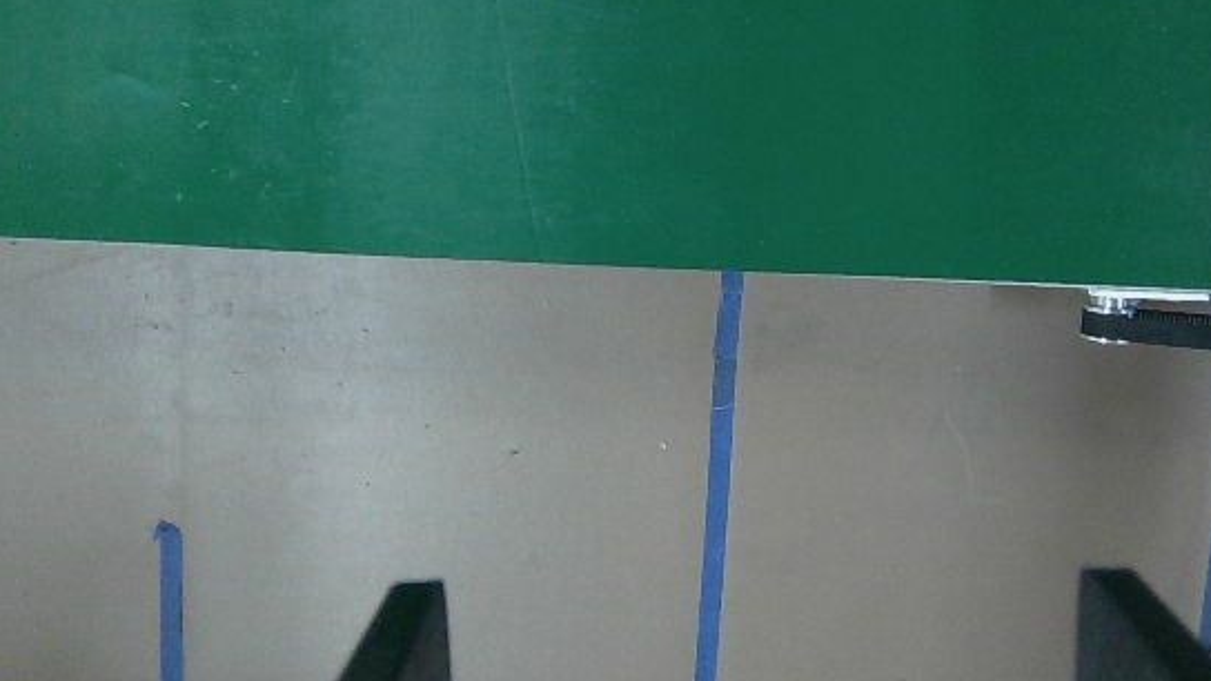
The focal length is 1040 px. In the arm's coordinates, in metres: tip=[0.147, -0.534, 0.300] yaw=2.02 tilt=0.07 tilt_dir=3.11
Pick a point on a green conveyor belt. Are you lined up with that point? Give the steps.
Green conveyor belt: at (245, 43)
Spot straight below the gripper: (687, 317)
Offset right in the picture ≈ -0.160 m
Offset up in the picture ≈ 0.116 m
Picture right, in the arm's axes = (cos(yaw), sin(yaw)) = (cos(2.02), sin(2.02)) = (-0.434, 0.901)
Picture up, in the arm's axes = (-sin(yaw), cos(yaw)) = (-0.901, -0.434)
Move = offset right × picture right + offset up × picture up = -0.160 × (-0.434, 0.901) + 0.116 × (-0.901, -0.434) = (-0.035, -0.195) m
Target = tip + move = (0.147, -0.534) + (-0.035, -0.195) = (0.112, -0.729) m
Length of the move = √((-0.035)² + (-0.195)²) = 0.198 m
Lined up (within 0.02 m)? 0.198 ≥ 0.02, so no
